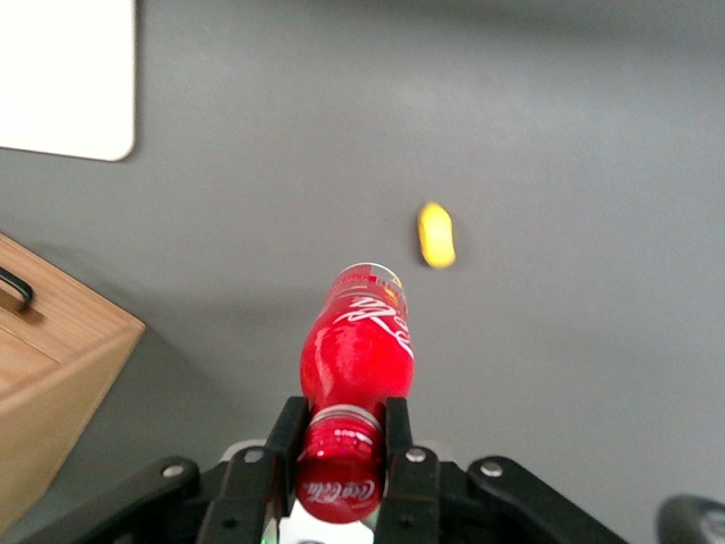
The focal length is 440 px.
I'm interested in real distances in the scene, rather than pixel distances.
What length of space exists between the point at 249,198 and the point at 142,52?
9.41 inches

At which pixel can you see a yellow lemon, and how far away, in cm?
(435, 235), 59.6 cm

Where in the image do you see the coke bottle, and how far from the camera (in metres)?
(356, 353), 0.160 metres

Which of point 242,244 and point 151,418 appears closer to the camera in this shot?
point 242,244

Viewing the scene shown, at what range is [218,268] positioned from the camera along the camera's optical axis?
64.8 centimetres

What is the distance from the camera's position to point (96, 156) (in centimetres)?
61.1

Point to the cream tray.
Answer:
(65, 75)

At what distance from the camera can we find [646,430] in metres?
0.707

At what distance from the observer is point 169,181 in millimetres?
622

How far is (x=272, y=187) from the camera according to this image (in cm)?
62.4

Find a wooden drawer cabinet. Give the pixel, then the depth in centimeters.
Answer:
[47,385], 46.7 centimeters

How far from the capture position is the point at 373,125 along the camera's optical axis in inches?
23.87

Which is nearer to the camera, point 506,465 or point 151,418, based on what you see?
point 506,465

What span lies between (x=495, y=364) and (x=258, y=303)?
37.7 cm

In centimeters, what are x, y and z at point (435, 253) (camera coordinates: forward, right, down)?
(60.1, 9.3, -2.6)

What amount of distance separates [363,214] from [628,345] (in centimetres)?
46.0

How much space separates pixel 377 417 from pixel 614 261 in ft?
2.069

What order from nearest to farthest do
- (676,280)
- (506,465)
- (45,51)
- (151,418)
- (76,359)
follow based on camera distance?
(506,465)
(76,359)
(45,51)
(676,280)
(151,418)

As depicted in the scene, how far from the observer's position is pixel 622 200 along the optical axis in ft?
2.065

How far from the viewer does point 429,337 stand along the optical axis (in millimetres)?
671

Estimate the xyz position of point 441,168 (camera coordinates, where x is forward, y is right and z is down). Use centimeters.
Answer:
(61.9, 10.4, -14.8)
